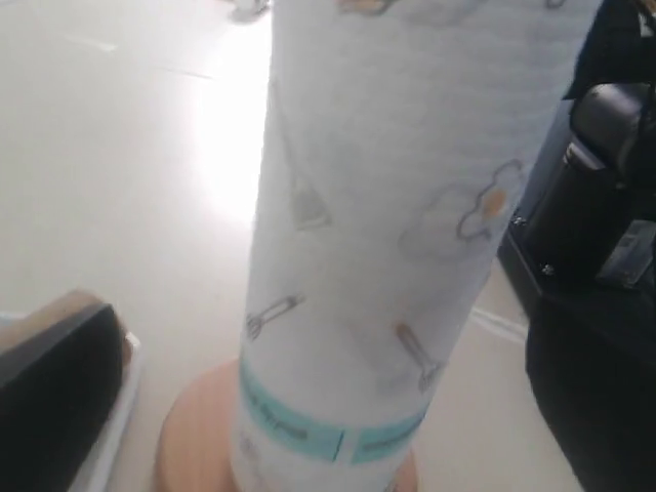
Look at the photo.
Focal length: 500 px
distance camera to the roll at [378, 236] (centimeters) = 12.8
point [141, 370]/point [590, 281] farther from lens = point [590, 281]
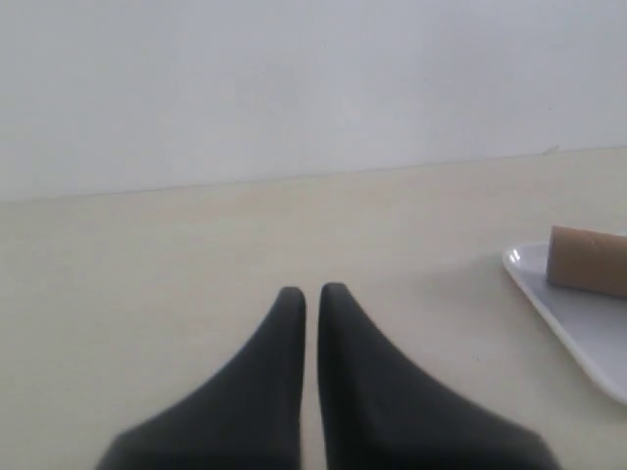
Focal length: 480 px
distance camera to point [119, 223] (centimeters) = 62.6
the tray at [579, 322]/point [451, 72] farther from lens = point [451, 72]
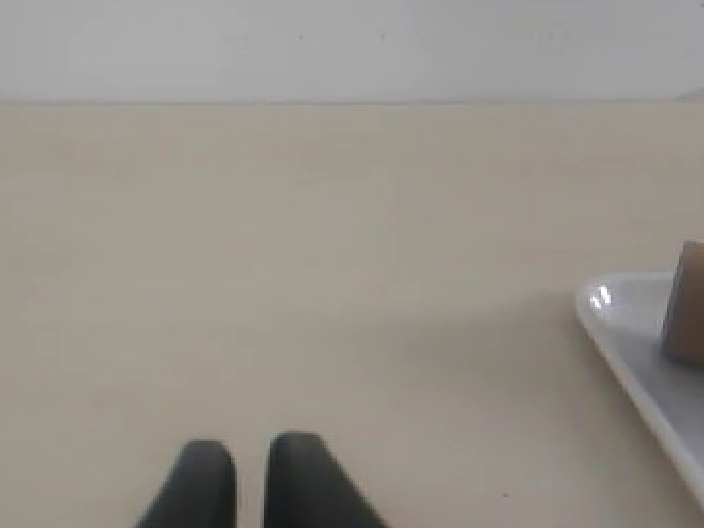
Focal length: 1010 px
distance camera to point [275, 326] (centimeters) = 46.2
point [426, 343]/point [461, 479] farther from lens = point [426, 343]
